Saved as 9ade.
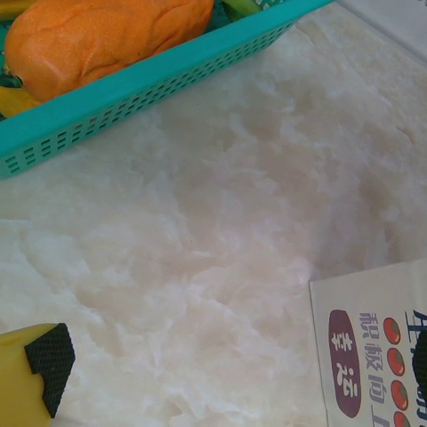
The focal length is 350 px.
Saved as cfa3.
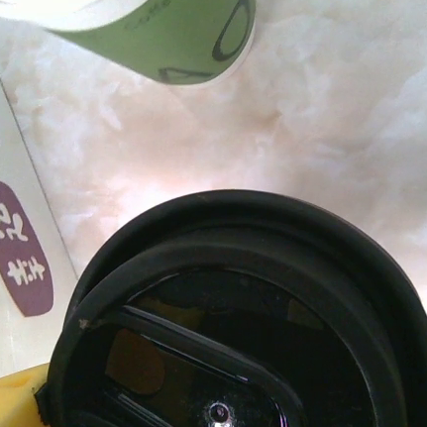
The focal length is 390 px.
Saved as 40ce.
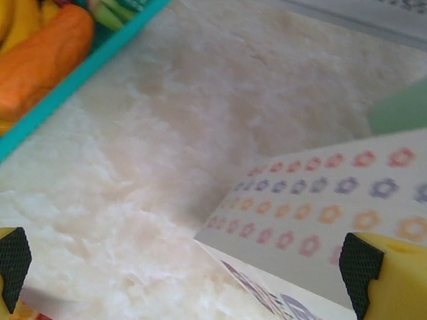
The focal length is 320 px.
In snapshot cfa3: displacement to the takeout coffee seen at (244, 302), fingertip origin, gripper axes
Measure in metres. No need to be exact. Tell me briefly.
Go 0.00 m to the left, 0.03 m up and 0.01 m back.
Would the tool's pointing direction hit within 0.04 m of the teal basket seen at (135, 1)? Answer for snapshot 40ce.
No
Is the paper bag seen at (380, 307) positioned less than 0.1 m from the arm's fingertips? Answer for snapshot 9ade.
No
